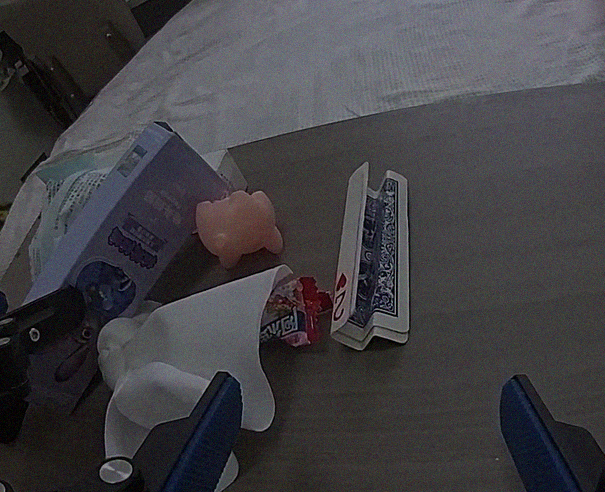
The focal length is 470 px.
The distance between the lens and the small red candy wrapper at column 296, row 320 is 179 millimetres.
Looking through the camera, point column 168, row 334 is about 174 millimetres away.
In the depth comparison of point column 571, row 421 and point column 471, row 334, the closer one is point column 571, row 421.
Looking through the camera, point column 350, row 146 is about 266 millimetres away.
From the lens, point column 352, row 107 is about 483 millimetres away.
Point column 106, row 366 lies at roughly 191 millimetres from the camera.
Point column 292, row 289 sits 181 millimetres from the camera.
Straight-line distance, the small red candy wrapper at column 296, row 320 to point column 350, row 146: 126 millimetres.
